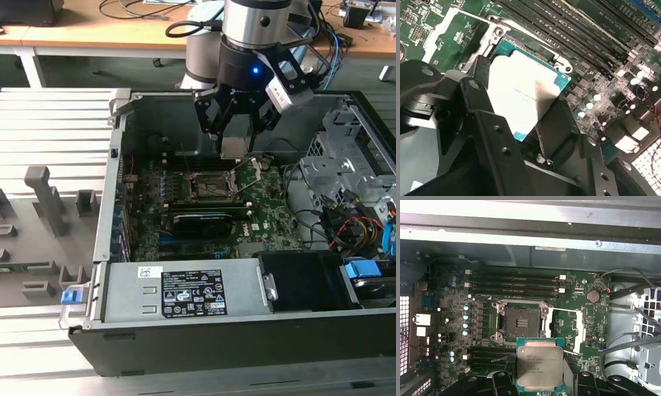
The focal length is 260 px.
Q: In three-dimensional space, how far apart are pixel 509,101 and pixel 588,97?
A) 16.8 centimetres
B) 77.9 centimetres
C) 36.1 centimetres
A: A) 16.8 centimetres
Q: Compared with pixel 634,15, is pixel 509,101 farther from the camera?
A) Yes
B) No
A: B) No
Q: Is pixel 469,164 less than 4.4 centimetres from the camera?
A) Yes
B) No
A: B) No
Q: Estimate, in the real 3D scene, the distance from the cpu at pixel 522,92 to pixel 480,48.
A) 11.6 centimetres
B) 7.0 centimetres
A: A) 11.6 centimetres
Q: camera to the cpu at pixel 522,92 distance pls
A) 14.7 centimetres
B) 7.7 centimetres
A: A) 14.7 centimetres
